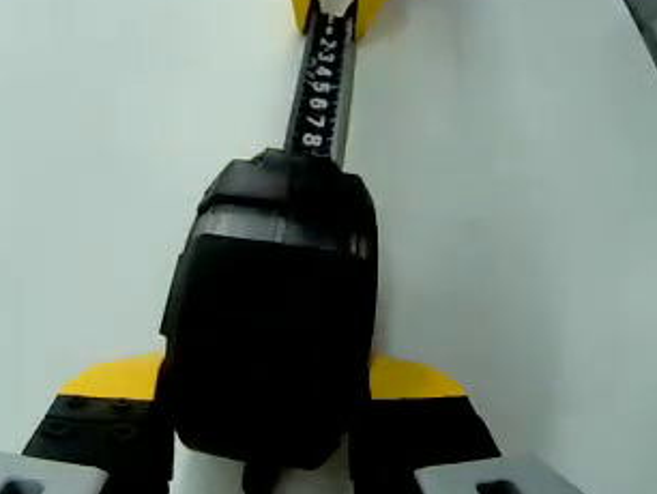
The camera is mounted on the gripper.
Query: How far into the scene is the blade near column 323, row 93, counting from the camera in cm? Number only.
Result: 20.6
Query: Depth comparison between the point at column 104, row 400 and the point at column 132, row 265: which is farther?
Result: point at column 132, row 265
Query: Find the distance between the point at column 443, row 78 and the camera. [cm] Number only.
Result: 23.2
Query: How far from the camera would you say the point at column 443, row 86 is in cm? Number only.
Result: 23.0
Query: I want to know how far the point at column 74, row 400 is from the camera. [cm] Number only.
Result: 8.4
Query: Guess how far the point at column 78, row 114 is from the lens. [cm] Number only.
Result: 19.4
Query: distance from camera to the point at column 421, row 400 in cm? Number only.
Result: 9.8
